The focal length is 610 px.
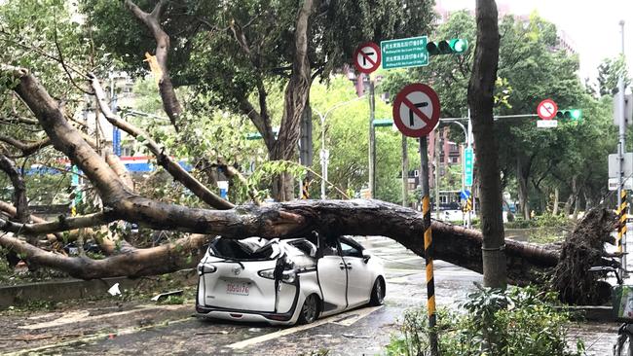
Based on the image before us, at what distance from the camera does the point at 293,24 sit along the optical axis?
53.3 feet

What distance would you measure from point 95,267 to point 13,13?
6.94 metres

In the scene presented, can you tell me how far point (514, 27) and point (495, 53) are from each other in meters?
1.22

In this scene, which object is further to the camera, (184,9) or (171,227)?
(184,9)

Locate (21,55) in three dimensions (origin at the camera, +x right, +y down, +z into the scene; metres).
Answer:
(-4.53, -1.88, 9.42)

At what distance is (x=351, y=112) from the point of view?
4525cm

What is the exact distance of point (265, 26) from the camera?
16438 millimetres

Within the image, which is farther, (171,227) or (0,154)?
(0,154)

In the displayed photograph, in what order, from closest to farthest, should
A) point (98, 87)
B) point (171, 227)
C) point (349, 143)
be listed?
1. point (171, 227)
2. point (98, 87)
3. point (349, 143)

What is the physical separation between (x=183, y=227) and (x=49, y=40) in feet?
18.9

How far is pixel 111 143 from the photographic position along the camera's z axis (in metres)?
10.6

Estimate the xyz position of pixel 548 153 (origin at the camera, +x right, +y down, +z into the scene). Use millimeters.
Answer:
(13588, -1453, 35844)

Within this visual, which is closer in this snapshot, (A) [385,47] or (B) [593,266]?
(B) [593,266]

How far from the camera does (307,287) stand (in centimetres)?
862

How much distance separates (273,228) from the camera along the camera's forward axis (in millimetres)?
7738

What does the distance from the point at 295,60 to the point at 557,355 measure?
11462mm

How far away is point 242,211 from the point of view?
7.71 m

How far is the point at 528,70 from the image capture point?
3275cm

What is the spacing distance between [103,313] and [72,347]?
253 cm

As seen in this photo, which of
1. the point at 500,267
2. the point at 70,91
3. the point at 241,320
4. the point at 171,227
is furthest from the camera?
the point at 70,91

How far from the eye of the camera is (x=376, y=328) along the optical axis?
860 cm

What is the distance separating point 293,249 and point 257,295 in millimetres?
846

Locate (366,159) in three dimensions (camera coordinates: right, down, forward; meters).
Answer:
(3.74, -1.42, 45.66)
